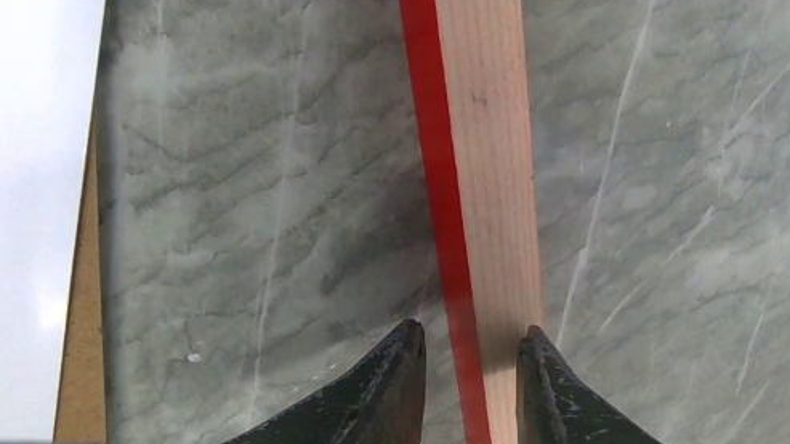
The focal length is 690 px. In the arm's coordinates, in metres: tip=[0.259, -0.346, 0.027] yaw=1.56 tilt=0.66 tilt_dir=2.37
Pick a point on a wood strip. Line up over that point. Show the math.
Wood strip: pixel (82, 422)
Going straight down, the gripper lands at: (465, 331)
Offset right in the image ≈ -0.075 m
Offset up in the image ≈ -0.008 m
Image right, in the arm's axes = (cos(yaw), sin(yaw)) = (cos(1.56), sin(1.56)) = (0.011, 1.000)
Image up, in the arm's axes = (-sin(yaw), cos(yaw)) = (-1.000, 0.011)
Move = offset right × image right + offset up × image up = -0.075 × (0.011, 1.000) + (-0.008) × (-1.000, 0.011) = (0.007, -0.075) m
Goal = tip + move = (0.259, -0.346) + (0.007, -0.075) = (0.266, -0.421) m
Length of the move = √(0.007² + (-0.075)²) = 0.075 m
Lined up already (within 0.02 m)? 0.075 ≥ 0.02, so no
